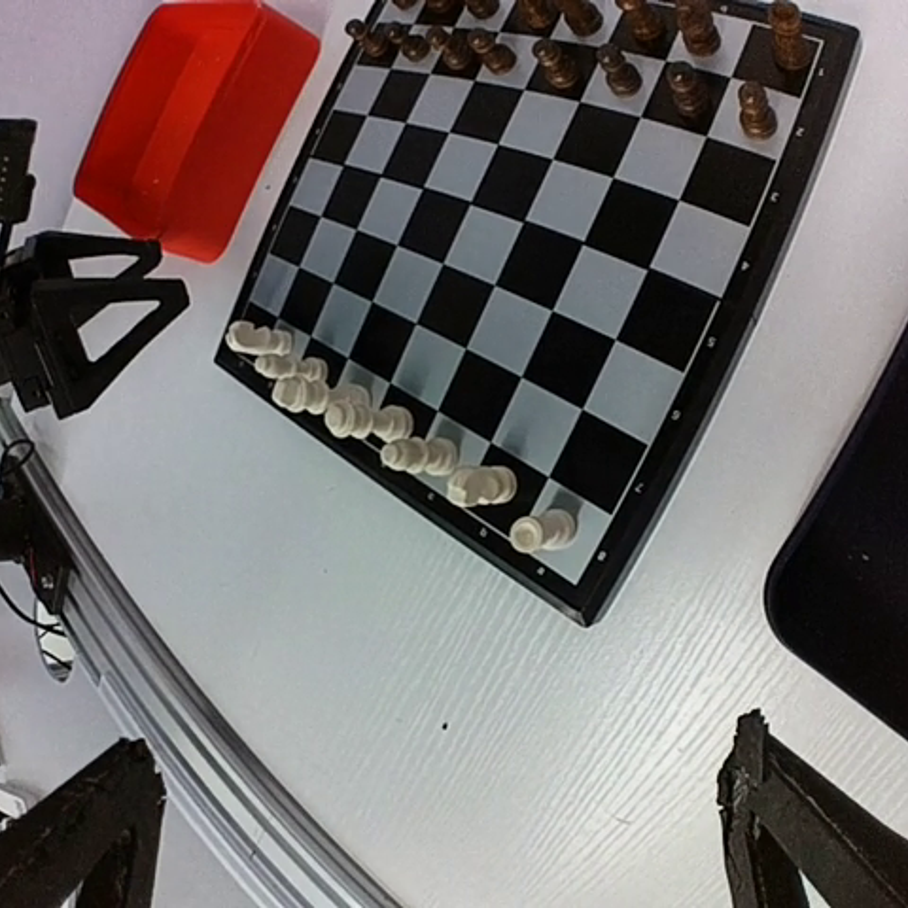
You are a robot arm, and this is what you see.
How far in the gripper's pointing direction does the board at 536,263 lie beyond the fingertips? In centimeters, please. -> ~22 cm
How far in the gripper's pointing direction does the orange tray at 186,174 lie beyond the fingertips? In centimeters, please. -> ~35 cm
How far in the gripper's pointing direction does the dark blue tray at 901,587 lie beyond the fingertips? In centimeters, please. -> ~9 cm
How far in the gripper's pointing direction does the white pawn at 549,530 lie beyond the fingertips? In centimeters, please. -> ~15 cm
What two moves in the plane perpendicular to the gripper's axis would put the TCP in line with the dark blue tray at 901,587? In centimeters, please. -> 18 cm right, 5 cm down
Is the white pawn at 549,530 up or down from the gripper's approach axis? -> down
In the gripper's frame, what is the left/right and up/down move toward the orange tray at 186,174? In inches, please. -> 6 in left, 3 in up
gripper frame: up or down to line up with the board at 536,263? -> up
